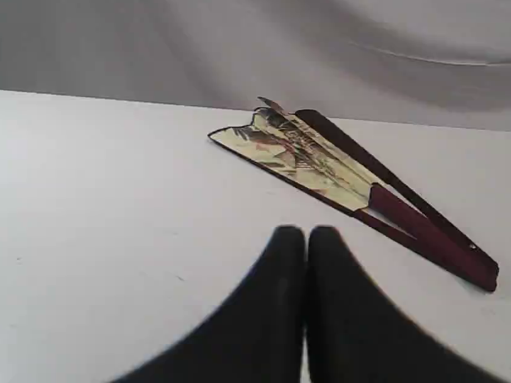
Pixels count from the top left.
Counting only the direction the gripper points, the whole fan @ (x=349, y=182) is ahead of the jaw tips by 0.380 meters.
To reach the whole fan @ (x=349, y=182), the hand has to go right.
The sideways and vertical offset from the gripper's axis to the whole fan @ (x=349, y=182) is 0.047 meters to the right and 0.157 meters down.
